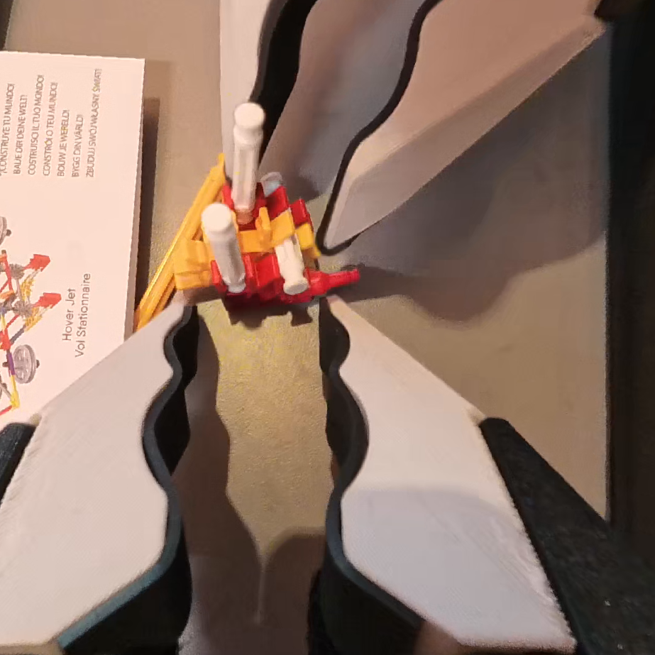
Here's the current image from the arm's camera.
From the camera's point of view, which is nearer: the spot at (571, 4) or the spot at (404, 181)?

The spot at (571, 4) is the nearer one.

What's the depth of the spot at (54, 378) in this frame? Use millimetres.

Roughly 134 millimeters.

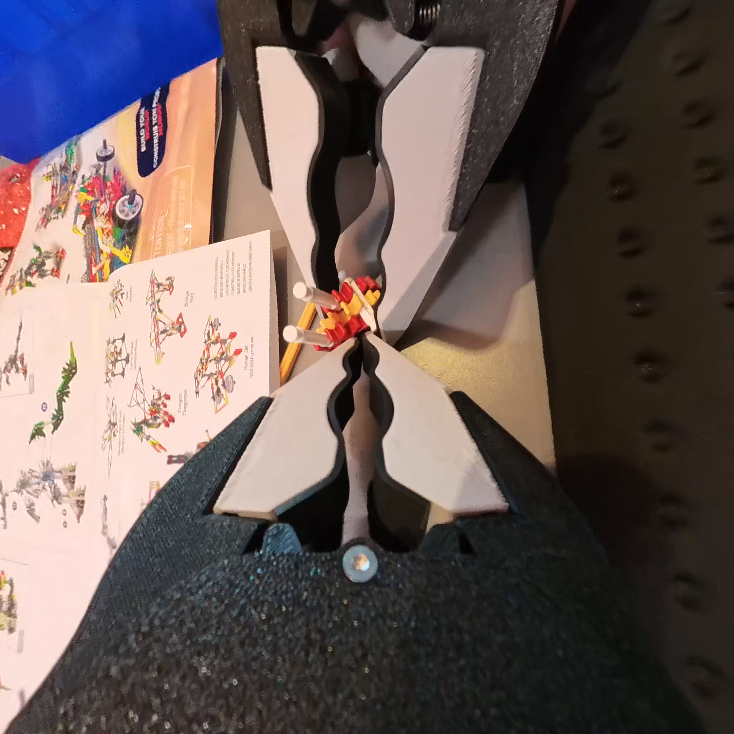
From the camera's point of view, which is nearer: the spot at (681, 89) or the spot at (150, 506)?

The spot at (150, 506) is the nearer one.

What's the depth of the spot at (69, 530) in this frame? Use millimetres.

Roughly 203 millimeters.

